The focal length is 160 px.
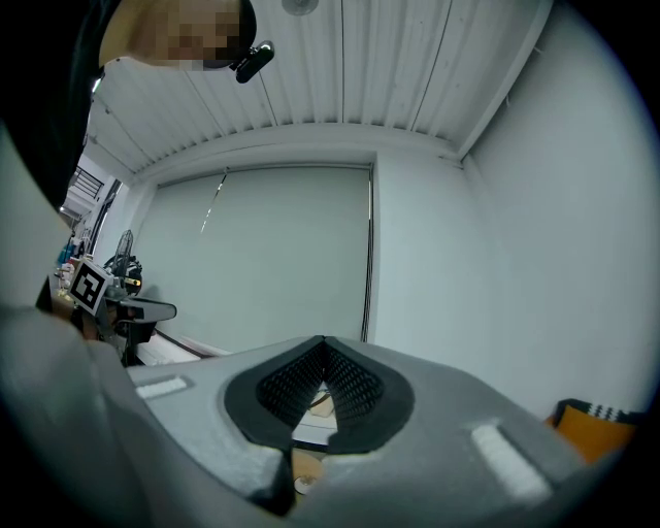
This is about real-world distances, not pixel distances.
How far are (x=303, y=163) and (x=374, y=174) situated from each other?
78.6 centimetres

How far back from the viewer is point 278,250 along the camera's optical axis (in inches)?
53.40

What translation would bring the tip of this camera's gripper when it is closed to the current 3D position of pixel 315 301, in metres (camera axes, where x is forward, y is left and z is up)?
(1.152, 0.110, -0.283)

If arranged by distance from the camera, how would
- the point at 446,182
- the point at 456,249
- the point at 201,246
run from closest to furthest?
the point at 456,249, the point at 446,182, the point at 201,246

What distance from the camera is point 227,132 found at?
4.434 ft

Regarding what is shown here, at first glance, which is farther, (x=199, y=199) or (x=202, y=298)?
(x=199, y=199)

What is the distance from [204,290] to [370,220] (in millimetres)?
1761

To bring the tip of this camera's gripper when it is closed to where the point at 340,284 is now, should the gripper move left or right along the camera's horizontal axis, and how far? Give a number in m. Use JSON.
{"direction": "right", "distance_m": 0.104}

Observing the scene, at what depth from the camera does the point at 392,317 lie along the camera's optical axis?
0.949 meters

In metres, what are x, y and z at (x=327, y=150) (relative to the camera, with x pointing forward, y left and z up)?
(1.352, 0.017, 1.105)

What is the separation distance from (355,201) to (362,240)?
403mm

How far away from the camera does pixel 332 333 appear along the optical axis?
3.932 ft

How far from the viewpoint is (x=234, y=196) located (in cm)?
150.7

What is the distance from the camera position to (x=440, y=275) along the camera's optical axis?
0.988 meters

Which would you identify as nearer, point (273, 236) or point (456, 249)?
point (456, 249)

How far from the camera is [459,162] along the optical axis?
1242 millimetres

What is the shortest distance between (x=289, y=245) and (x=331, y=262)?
0.407 m

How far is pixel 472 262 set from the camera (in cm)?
99.0

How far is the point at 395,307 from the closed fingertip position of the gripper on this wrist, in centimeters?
100.0

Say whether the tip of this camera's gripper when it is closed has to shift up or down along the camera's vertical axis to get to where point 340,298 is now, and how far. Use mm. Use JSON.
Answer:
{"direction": "down", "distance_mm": 255}

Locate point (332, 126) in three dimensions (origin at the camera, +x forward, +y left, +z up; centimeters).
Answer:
(129.6, -3.5, 138.2)

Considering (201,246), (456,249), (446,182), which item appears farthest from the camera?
(201,246)

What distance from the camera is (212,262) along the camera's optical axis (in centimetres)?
135.5

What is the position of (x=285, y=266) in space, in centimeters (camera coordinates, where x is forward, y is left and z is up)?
(132.2, 38.4, -4.7)

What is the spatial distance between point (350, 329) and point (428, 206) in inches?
47.53

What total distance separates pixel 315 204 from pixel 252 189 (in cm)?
75.3
